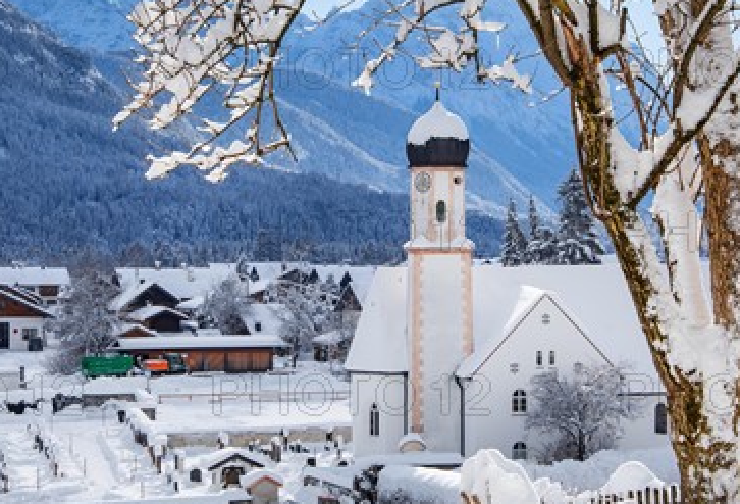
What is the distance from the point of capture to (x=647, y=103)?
21.0 feet

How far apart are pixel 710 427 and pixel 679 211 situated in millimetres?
1277

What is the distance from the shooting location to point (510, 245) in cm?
7055

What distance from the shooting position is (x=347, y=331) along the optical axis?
78.3m

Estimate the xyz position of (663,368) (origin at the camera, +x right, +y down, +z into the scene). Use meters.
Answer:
(1.64, 0.65, 6.37)

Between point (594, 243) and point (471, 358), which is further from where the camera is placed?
point (594, 243)

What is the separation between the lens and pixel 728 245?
6580 mm

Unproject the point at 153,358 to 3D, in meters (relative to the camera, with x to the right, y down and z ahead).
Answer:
(-13.28, 6.53, 71.08)

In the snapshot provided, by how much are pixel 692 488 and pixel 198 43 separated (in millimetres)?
3620

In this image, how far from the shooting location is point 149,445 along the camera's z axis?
37447mm

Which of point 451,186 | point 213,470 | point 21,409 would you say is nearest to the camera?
point 213,470

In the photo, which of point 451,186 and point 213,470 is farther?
point 451,186

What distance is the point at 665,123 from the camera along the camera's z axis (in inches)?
275

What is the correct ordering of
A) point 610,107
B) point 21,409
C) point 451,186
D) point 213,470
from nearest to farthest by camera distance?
1. point 610,107
2. point 213,470
3. point 451,186
4. point 21,409

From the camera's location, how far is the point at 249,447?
132 feet

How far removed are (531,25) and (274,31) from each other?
142cm

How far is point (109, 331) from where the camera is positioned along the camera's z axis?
71498mm

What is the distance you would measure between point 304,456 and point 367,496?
966cm

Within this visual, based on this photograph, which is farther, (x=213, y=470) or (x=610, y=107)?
(x=213, y=470)

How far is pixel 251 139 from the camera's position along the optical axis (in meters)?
6.87

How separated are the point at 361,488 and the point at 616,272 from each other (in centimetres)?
1453

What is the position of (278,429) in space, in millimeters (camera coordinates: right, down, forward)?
(-3506, 6787, 43930)

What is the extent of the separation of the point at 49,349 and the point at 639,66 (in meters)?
75.6
